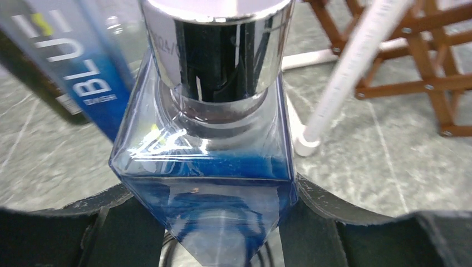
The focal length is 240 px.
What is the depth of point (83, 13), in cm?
19.3
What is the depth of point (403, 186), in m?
0.378
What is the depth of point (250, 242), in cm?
12.4
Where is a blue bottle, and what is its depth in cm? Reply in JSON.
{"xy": [200, 158], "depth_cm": 6.8}
